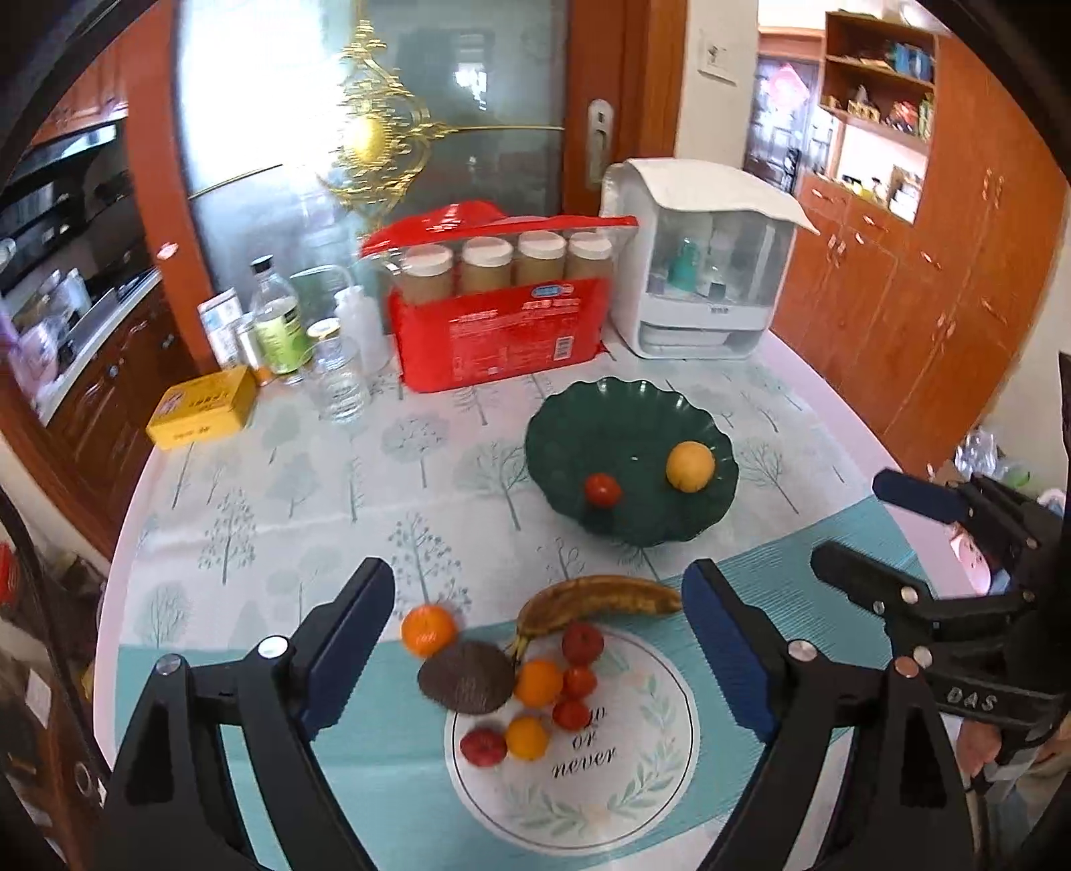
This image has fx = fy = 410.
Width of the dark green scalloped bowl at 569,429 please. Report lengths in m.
That'd be about 0.242 m.
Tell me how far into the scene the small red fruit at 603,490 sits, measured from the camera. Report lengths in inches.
It's roughly 15.7 in from the lens.
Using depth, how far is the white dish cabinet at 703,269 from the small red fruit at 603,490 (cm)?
Straight line: 36.7 cm.
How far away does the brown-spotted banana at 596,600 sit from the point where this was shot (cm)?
Roughly 32.0 cm.
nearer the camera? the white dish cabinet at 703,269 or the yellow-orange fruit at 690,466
I'd say the yellow-orange fruit.
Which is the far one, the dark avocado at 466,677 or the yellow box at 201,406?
The yellow box, it's more distant.
